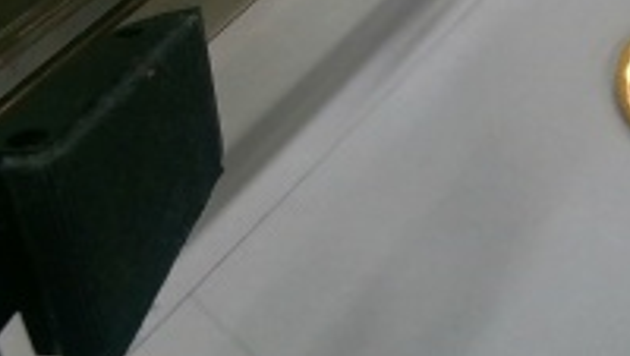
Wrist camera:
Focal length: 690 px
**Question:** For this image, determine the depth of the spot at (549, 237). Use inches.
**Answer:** around 6.6 in

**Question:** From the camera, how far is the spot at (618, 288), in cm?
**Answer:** around 16.0 cm

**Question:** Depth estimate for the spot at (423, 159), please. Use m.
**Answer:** around 0.180 m

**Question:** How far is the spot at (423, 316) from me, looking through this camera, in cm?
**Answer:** around 16.6 cm

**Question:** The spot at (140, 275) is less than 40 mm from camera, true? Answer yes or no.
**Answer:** no

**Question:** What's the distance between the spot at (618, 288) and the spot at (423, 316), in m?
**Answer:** around 0.048 m

